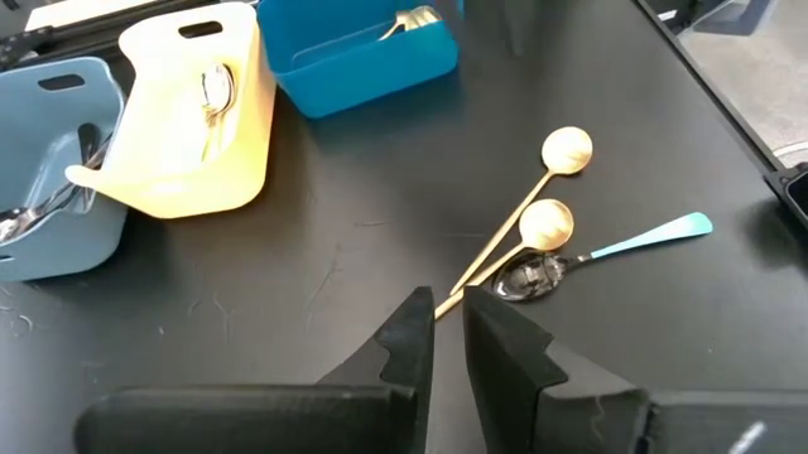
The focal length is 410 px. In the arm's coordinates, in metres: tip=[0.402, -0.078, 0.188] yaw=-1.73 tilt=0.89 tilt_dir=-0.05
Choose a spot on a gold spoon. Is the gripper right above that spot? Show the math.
Gold spoon: pixel (546, 221)
Where the gripper would land: (464, 403)
Gap right in the image ≈ 0.070 m
Gap up in the image ≈ 0.123 m
Image right, in the arm's axes = (cos(yaw), sin(yaw)) = (cos(-1.73), sin(-1.73)) = (-0.159, -0.987)
Image up, in the arm's axes = (-sin(yaw), cos(yaw)) = (0.987, -0.159)
Move = gap right × image right + gap up × image up = 0.070 × (-0.159, -0.987) + 0.123 × (0.987, -0.159) = (0.110, -0.089) m
Goal = tip + move = (0.402, -0.078) + (0.110, -0.089) = (0.512, -0.167) m
Length of the move = √(0.110² + (-0.089)²) = 0.141 m
Lined up (within 0.02 m)? 0.141 ≥ 0.02, so no
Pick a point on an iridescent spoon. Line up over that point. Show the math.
Iridescent spoon: pixel (528, 278)
Where the gripper would land: (464, 403)
Gap right in the image ≈ 0.053 m
Gap up in the image ≈ 0.085 m
Image right, in the arm's axes = (cos(yaw), sin(yaw)) = (cos(-1.73), sin(-1.73)) = (-0.159, -0.987)
Image up, in the arm's axes = (-sin(yaw), cos(yaw)) = (0.987, -0.159)
Move = gap right × image right + gap up × image up = 0.053 × (-0.159, -0.987) + 0.085 × (0.987, -0.159) = (0.075, -0.066) m
Goal = tip + move = (0.402, -0.078) + (0.075, -0.066) = (0.477, -0.144) m
Length of the move = √(0.075² + (-0.066)²) = 0.100 m
Already lined up (within 0.02 m)? 0.100 ≥ 0.02, so no
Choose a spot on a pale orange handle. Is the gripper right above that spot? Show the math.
Pale orange handle: pixel (500, 233)
Where the gripper would land: (464, 403)
Gap right in the image ≈ 0.037 m
Gap up in the image ≈ 0.123 m
Image right, in the arm's axes = (cos(yaw), sin(yaw)) = (cos(-1.73), sin(-1.73)) = (-0.159, -0.987)
Image up, in the arm's axes = (-sin(yaw), cos(yaw)) = (0.987, -0.159)
Move = gap right × image right + gap up × image up = 0.037 × (-0.159, -0.987) + 0.123 × (0.987, -0.159) = (0.116, -0.056) m
Goal = tip + move = (0.402, -0.078) + (0.116, -0.056) = (0.518, -0.134) m
Length of the move = √(0.116² + (-0.056)²) = 0.129 m
Lined up (within 0.02 m)? 0.129 ≥ 0.02, so no
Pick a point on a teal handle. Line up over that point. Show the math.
Teal handle: pixel (691, 226)
Where the gripper would land: (464, 403)
Gap right in the image ≈ 0.176 m
Gap up in the image ≈ 0.116 m
Image right, in the arm's axes = (cos(yaw), sin(yaw)) = (cos(-1.73), sin(-1.73)) = (-0.159, -0.987)
Image up, in the arm's axes = (-sin(yaw), cos(yaw)) = (0.987, -0.159)
Move = gap right × image right + gap up × image up = 0.176 × (-0.159, -0.987) + 0.116 × (0.987, -0.159) = (0.087, -0.192) m
Goal = tip + move = (0.402, -0.078) + (0.087, -0.192) = (0.489, -0.270) m
Length of the move = √(0.087² + (-0.192)²) = 0.211 m
Already lined up (within 0.02 m)? 0.211 ≥ 0.02, so no
